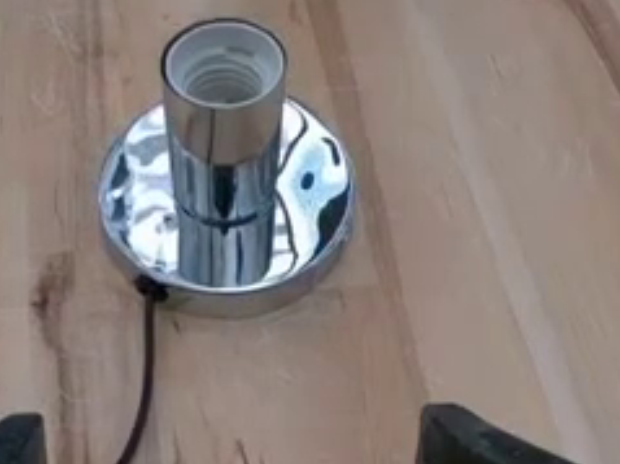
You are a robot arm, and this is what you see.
Judging by eye, the spot at 247,405 is 289 mm from the camera.
The distance of the spot at 247,314 from the spot at 159,338 is about 33 mm.
The z-distance from the camera to the spot at 250,291 is 302 mm.
Measured from the camera, the spot at 361,206 is 342 mm away.
Seen from the camera, the spot at 442,115 lies at a depth of 372 mm.
